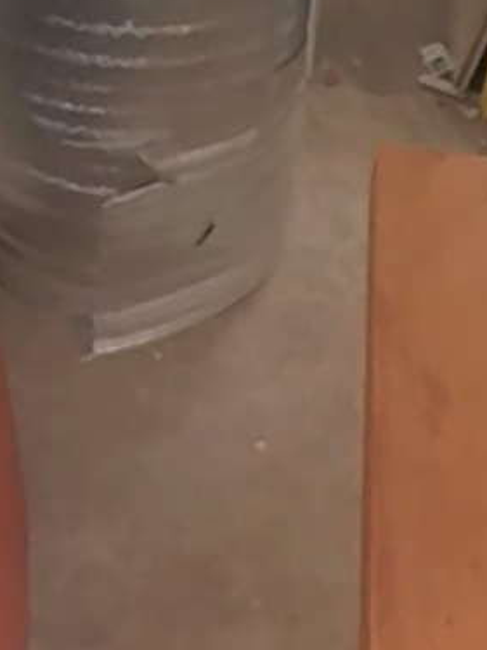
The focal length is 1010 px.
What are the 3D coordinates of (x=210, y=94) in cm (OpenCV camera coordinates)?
(-5.2, -35.9, 155.3)

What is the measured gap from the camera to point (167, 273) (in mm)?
1848

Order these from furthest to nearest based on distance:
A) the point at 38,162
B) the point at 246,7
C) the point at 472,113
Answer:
the point at 472,113, the point at 38,162, the point at 246,7

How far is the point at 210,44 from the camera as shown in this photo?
4.806 ft

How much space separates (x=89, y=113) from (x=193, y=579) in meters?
0.757

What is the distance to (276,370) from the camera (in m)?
1.922

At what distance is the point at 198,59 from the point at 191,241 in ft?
1.245

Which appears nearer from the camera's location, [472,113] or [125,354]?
[125,354]

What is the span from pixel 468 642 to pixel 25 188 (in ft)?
4.442

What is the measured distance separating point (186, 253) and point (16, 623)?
1398mm

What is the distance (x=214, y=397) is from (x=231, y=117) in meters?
0.534

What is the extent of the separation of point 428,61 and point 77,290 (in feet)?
3.827

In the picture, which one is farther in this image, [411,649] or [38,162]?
[38,162]

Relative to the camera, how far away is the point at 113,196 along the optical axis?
158.4 cm

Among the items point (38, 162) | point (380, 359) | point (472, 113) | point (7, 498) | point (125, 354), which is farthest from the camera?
point (472, 113)

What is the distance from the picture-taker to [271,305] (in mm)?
1997

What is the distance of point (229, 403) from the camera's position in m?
1.853

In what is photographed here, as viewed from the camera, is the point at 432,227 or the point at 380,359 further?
the point at 432,227

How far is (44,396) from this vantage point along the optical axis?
1.811 metres

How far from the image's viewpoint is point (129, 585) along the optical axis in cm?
164.8

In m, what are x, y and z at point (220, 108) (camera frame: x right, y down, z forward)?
(-0.036, -0.343, 1.578)

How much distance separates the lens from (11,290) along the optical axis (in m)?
2.056

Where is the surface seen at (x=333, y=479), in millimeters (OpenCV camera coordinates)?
(155, 263, 1747)
